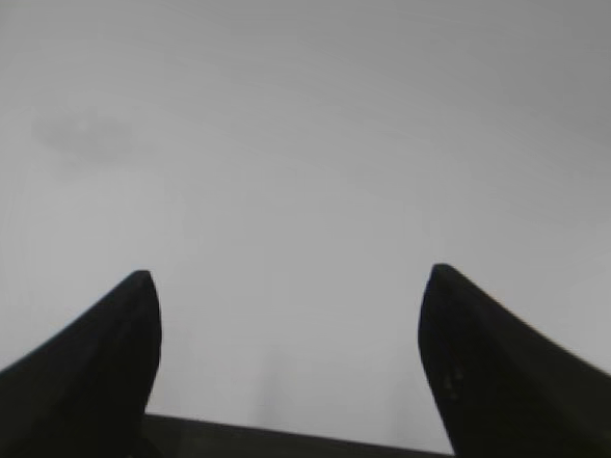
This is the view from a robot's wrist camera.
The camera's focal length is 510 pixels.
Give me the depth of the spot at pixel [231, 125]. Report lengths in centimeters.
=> 29.8
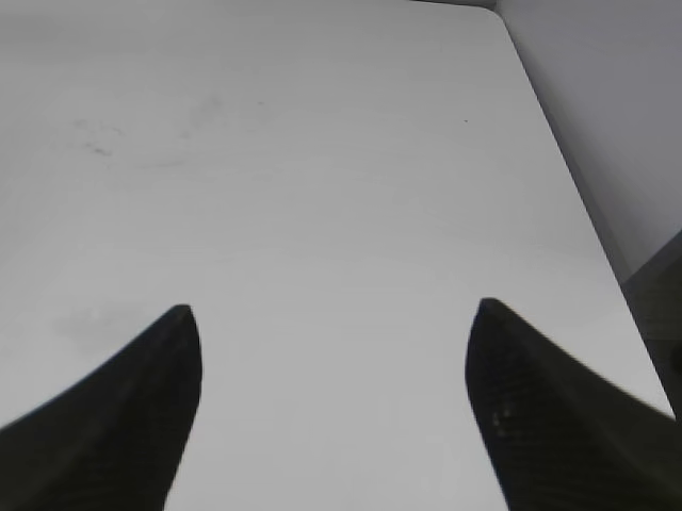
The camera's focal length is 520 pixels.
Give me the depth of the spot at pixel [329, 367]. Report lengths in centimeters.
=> 33.4
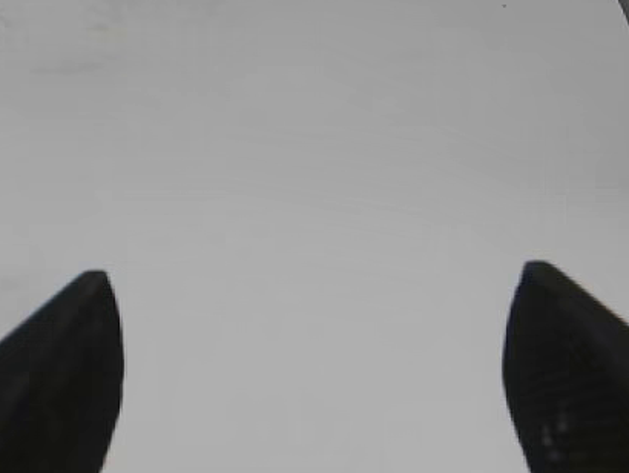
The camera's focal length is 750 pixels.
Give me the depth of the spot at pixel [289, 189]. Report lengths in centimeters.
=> 39.0
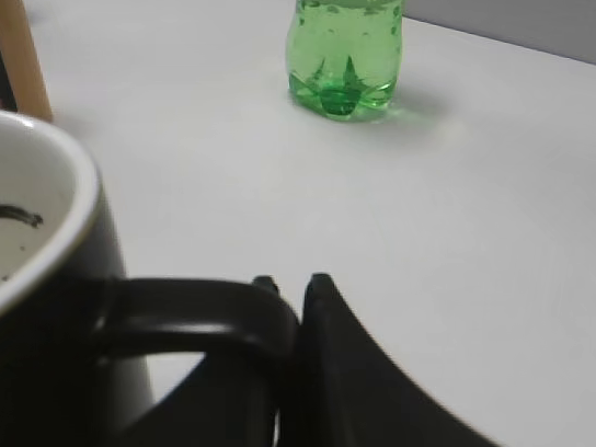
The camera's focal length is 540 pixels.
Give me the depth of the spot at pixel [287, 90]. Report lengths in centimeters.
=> 29.6
